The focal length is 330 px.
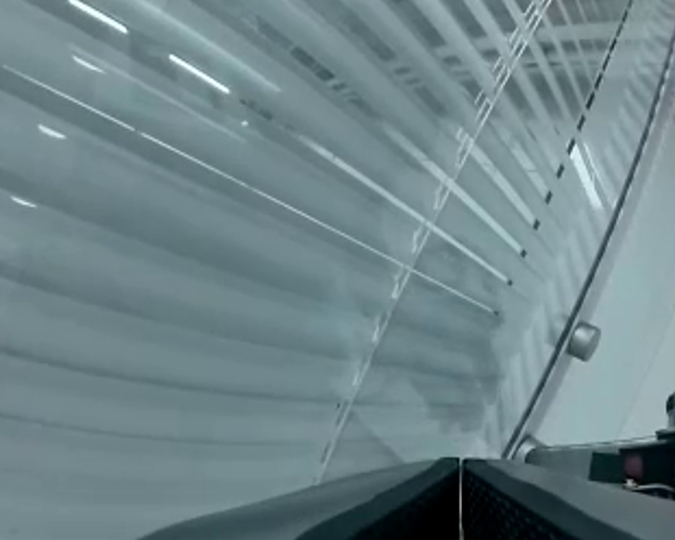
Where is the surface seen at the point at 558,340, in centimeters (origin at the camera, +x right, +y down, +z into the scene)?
(17.9, 5.9, 22.5)

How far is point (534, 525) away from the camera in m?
0.052

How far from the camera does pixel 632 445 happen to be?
0.417 feet

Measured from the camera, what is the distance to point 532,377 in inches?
9.00

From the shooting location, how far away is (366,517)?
6.5cm

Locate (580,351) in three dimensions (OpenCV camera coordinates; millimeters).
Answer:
(197, 68, 215)

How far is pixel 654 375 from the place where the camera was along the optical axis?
2.767ft

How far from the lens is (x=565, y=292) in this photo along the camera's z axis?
22.5 cm

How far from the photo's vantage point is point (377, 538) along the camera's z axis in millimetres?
62

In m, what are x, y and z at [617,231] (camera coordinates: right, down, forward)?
(0.235, -0.040, 0.214)

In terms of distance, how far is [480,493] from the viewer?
7.9 centimetres

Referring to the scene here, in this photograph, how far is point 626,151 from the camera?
0.680 ft
